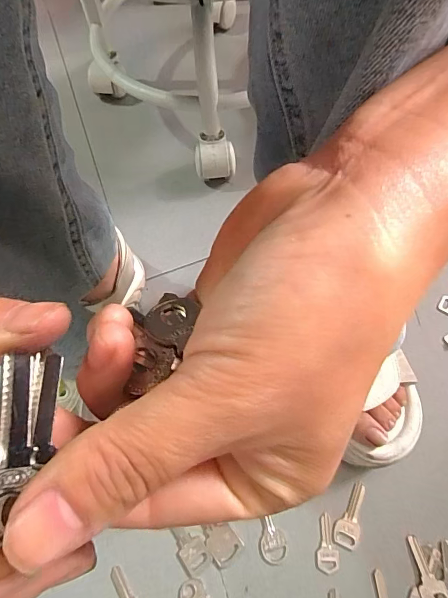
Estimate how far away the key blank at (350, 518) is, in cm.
33.8
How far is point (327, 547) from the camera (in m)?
0.328
